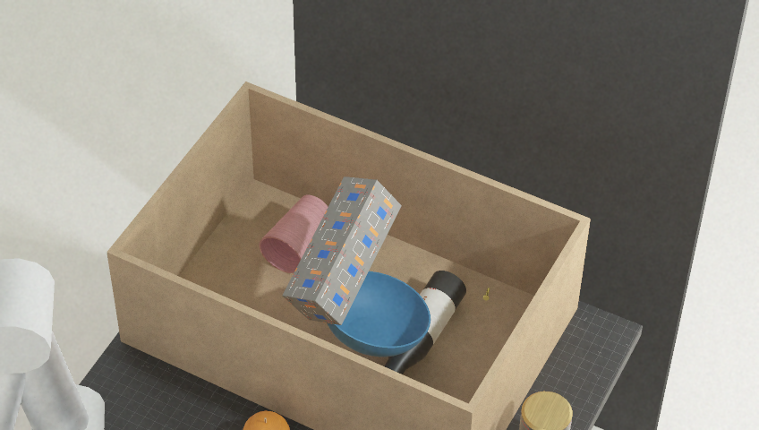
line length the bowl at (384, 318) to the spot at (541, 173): 0.43m
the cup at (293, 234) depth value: 3.00m
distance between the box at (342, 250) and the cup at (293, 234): 0.24m
